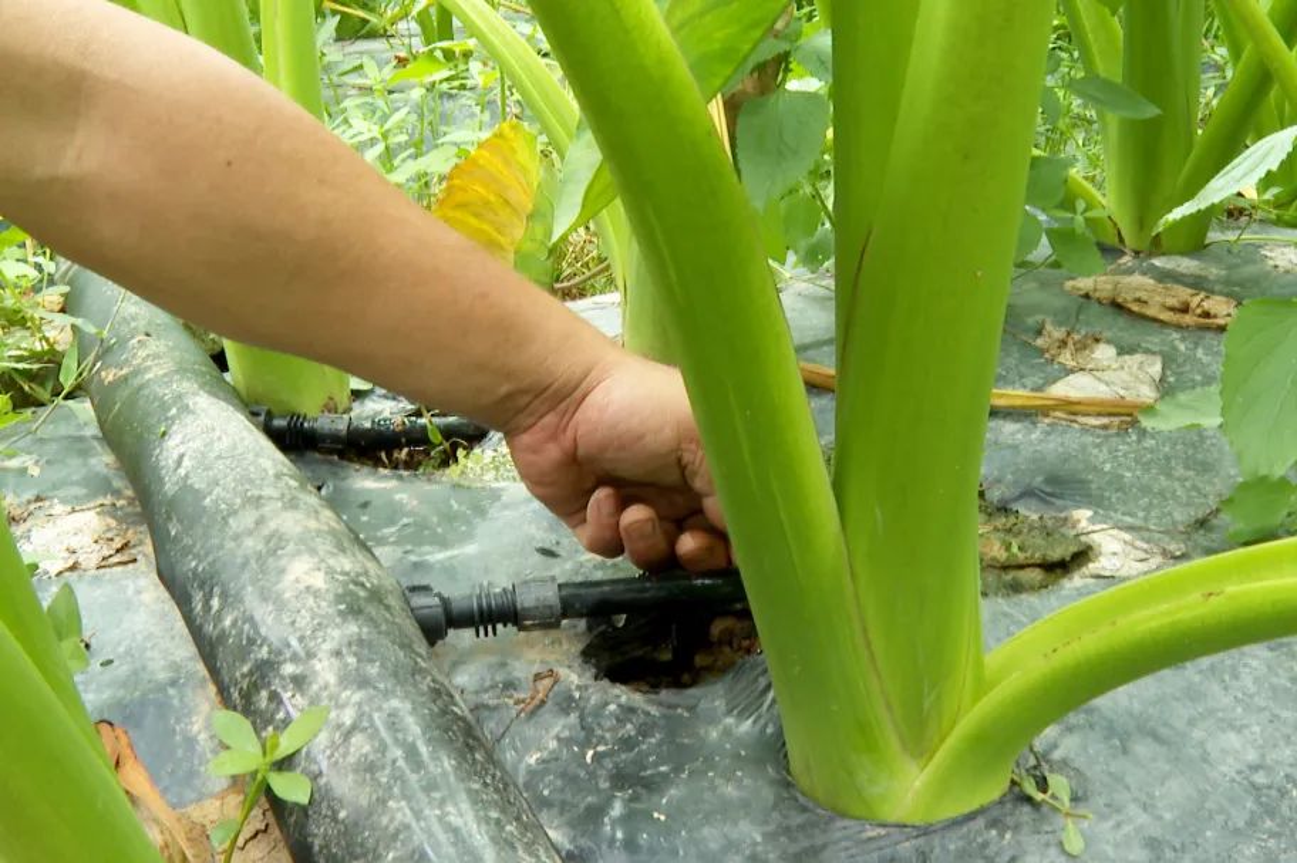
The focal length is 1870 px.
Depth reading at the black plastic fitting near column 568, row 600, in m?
Approx. 0.856 m
